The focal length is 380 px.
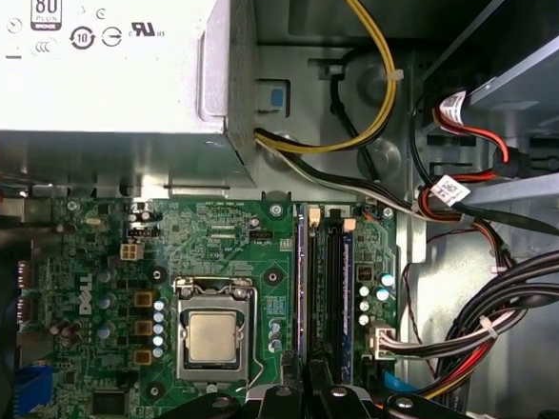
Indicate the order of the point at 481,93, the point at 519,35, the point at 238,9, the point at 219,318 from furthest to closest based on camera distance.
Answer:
the point at 219,318 > the point at 481,93 > the point at 519,35 > the point at 238,9

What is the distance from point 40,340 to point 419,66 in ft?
1.015

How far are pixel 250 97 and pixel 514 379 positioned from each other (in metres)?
0.262

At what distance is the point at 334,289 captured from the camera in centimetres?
23.8

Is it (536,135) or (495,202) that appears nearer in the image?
(495,202)

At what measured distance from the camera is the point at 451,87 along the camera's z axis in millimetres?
191

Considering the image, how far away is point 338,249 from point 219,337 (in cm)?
9.4

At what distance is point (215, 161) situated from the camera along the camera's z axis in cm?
15.3

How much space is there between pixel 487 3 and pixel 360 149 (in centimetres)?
10.5

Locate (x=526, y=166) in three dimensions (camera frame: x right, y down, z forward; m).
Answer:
(0.114, -0.020, 0.173)

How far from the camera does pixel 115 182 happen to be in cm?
23.9

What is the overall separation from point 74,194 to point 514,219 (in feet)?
0.858

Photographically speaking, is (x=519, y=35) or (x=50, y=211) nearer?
(x=519, y=35)

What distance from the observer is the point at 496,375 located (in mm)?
261

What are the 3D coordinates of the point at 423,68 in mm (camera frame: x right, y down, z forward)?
(98, -97, 258)

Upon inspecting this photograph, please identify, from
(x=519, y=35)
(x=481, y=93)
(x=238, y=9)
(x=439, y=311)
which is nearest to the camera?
(x=238, y=9)

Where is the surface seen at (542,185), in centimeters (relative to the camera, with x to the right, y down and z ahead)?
(9.1, -0.8, 12.9)

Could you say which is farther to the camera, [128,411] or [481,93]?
[128,411]

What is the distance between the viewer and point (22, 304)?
238mm

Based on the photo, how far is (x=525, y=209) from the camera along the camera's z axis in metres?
0.198

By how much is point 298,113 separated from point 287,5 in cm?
6.9

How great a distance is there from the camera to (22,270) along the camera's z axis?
241mm

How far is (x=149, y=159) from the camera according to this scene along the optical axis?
0.151 metres
